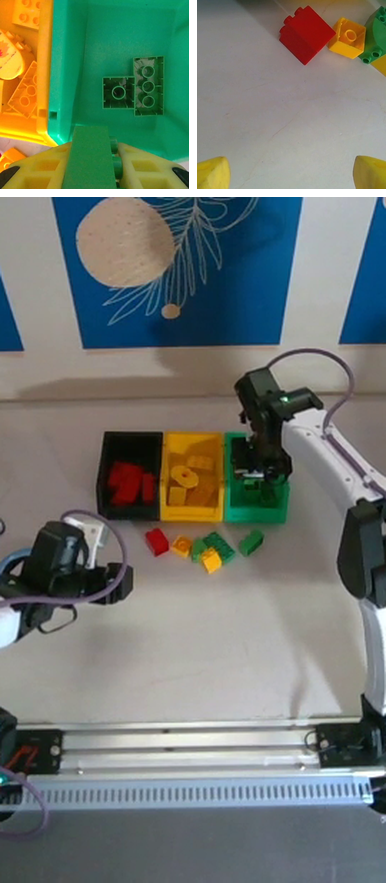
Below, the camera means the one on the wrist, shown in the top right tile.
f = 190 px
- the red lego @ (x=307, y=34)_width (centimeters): 4.4
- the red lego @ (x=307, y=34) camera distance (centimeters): 17.1
